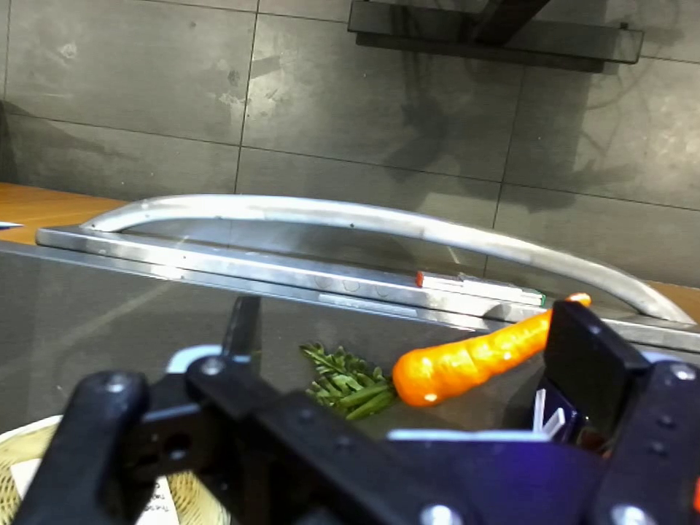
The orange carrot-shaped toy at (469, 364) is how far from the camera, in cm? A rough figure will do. 37 cm.
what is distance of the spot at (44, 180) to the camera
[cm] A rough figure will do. 137 cm.
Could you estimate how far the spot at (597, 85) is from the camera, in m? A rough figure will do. 1.22 m.
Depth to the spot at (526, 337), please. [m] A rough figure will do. 0.36 m.
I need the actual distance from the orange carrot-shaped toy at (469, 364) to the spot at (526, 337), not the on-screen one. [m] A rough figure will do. 0.04 m.
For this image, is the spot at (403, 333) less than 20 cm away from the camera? No.
